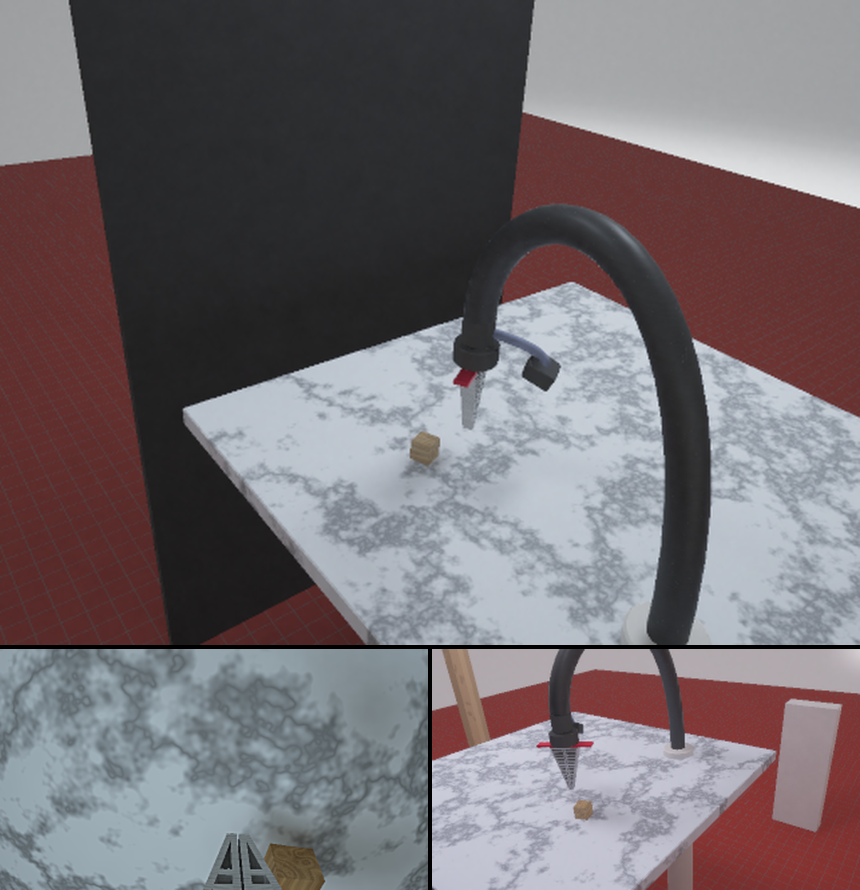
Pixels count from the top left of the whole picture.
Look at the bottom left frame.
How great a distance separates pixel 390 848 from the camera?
17.7 centimetres

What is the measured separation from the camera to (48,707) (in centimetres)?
14.0

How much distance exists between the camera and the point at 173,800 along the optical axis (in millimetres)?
163

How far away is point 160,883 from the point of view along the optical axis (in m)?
0.19

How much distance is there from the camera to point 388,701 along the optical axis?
0.13 m

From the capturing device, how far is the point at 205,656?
0.424ft

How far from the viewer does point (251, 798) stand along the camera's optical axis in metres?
0.16

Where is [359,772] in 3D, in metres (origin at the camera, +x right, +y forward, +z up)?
(0.084, 0.153, -0.002)

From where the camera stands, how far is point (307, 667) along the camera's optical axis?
130mm

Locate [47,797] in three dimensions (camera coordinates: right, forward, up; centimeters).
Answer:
(-10.7, 16.5, -1.8)
